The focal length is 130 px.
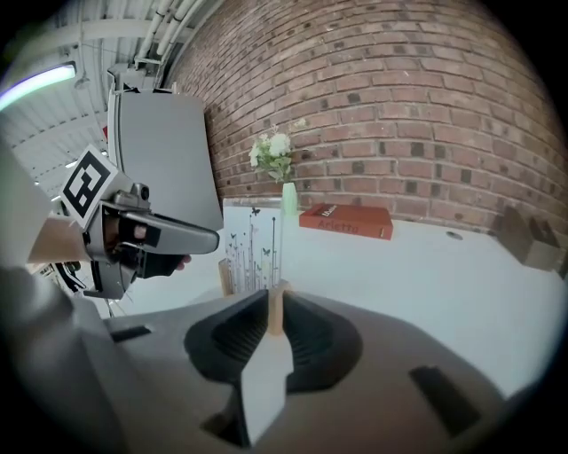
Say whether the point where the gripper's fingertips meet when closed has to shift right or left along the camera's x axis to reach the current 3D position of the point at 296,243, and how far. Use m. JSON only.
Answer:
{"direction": "right", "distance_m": 0.051}

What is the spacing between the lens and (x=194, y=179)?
67.6cm

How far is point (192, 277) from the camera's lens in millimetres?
238

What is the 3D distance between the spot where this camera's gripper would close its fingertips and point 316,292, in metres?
0.109

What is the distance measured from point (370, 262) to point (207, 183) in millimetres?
868

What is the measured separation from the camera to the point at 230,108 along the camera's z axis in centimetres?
57.1

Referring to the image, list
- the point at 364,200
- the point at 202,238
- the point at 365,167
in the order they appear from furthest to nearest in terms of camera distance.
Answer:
the point at 364,200
the point at 365,167
the point at 202,238

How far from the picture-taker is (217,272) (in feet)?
0.822

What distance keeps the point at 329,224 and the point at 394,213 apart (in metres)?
0.249

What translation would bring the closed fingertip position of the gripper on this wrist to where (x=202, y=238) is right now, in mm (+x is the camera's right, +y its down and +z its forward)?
(-75, -41, 26)

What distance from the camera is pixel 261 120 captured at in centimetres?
50.9

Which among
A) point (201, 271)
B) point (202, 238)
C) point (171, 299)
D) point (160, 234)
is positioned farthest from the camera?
point (201, 271)

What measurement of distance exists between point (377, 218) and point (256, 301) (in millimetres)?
359

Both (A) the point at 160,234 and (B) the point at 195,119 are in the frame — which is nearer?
(A) the point at 160,234

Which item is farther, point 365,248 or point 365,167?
point 365,167

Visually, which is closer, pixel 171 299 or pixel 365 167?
pixel 171 299

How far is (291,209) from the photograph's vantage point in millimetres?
509

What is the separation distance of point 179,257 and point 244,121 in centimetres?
70.1

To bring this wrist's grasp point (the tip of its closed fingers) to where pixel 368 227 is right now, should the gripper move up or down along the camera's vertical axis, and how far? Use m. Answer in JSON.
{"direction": "up", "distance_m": 0.051}

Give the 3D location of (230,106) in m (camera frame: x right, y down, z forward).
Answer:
(-0.266, -0.660, 0.567)

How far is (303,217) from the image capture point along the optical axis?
0.389m

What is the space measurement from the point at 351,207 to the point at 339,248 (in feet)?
0.676

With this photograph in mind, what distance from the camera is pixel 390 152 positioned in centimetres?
30.8

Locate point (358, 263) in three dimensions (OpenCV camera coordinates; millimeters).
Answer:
(146, 69, 222)

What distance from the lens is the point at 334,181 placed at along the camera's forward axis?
0.449 m

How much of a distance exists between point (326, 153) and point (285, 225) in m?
0.295

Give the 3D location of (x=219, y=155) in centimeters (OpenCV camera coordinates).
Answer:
(-37.7, -45.4, 75.7)
